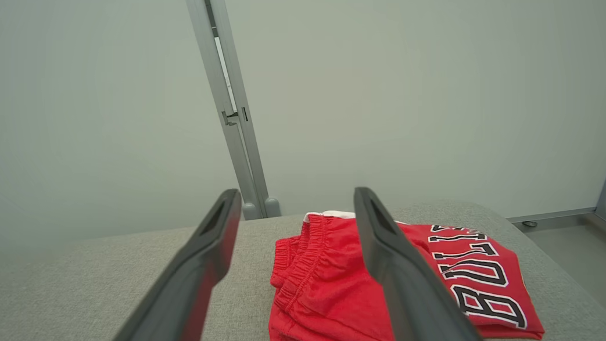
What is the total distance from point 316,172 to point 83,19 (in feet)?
1.962

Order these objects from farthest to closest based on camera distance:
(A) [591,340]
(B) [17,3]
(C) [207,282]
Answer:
(B) [17,3] > (A) [591,340] > (C) [207,282]

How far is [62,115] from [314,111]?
584 mm

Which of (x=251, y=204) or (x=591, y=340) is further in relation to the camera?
(x=251, y=204)

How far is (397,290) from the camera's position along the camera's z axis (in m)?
0.072

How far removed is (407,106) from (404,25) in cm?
16.5

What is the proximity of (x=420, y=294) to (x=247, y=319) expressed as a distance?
0.271 meters

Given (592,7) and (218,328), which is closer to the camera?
(218,328)

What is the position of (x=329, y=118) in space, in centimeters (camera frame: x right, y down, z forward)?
(6.1, -12.0, 65.8)

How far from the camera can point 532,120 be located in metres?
0.662

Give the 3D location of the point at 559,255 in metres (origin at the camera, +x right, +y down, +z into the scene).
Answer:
(0.672, 0.222, 0.751)

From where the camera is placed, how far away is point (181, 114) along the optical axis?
634mm

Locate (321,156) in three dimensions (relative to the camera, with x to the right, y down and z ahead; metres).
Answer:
(0.047, -0.034, 0.701)

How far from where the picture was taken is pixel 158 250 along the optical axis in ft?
1.380

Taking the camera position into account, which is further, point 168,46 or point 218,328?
point 168,46

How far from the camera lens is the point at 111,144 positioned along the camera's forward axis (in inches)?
25.86

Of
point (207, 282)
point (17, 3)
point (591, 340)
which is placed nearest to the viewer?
point (207, 282)

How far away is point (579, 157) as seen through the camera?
2.326ft

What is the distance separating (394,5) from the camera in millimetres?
558

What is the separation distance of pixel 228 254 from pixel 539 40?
756 mm

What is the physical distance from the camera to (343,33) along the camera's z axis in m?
0.581

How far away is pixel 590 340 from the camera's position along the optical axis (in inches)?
9.61

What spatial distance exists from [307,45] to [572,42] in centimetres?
54.0
